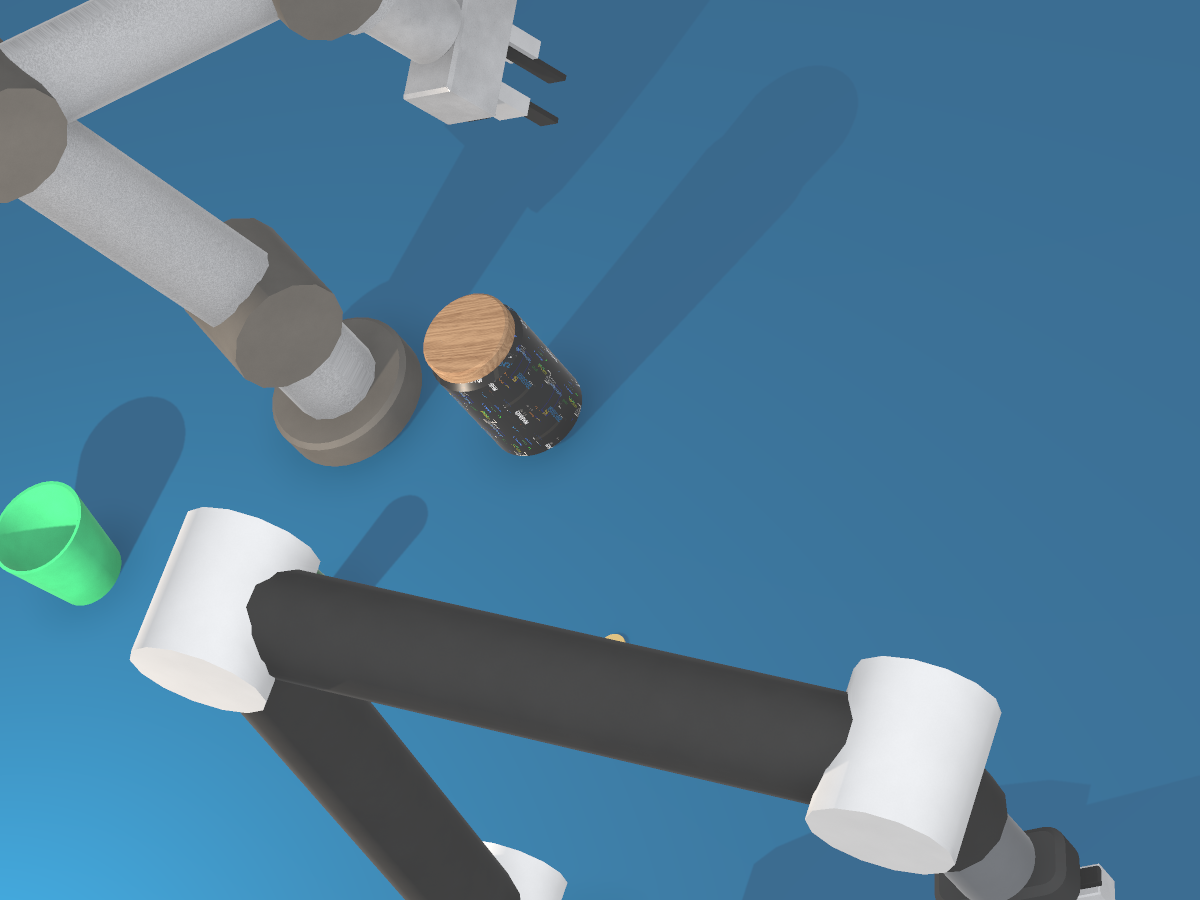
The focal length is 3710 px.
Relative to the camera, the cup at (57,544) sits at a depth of 3.08m.
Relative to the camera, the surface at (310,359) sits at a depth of 2.91m.
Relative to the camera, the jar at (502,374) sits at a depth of 2.83m.
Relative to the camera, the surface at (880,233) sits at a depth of 2.87m.
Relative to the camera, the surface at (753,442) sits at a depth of 2.83m.
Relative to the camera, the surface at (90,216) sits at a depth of 2.73m.
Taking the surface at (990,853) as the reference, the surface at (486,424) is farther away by 0.84m.
